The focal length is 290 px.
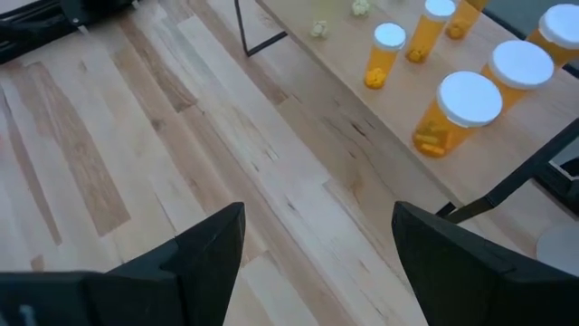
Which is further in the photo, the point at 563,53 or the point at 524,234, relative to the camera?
the point at 524,234

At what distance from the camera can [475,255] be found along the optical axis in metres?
0.07

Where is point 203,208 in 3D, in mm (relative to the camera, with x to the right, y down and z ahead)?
(-125, 62, 407)

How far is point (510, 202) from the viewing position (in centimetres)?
40.0

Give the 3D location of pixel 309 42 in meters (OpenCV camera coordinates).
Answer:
(0.019, -0.138, 0.330)

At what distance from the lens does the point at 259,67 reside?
506 millimetres

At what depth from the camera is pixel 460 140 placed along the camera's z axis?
0.24 meters

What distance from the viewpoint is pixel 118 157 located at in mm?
442

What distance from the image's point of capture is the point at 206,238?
0.07 metres

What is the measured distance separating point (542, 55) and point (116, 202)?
19.88 inches

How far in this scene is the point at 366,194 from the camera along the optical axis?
41.0 centimetres

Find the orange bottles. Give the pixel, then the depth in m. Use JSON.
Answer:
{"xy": [457, 111], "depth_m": 0.208}

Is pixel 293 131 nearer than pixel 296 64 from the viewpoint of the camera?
Yes

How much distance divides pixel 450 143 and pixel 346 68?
132mm

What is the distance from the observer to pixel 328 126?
0.46m

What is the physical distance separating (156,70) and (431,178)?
0.47m

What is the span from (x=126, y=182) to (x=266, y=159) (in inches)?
8.17

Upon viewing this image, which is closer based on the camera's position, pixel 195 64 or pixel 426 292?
pixel 426 292
